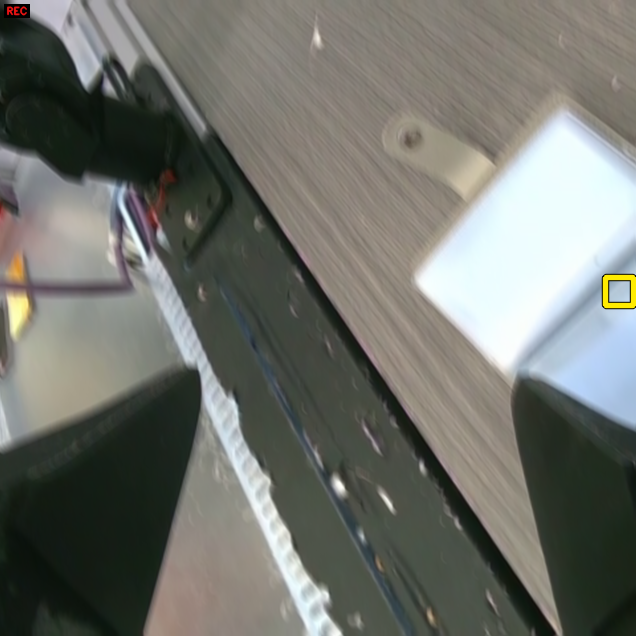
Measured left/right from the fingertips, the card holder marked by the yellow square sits 10.0 cm right.
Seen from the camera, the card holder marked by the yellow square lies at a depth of 21.6 cm.
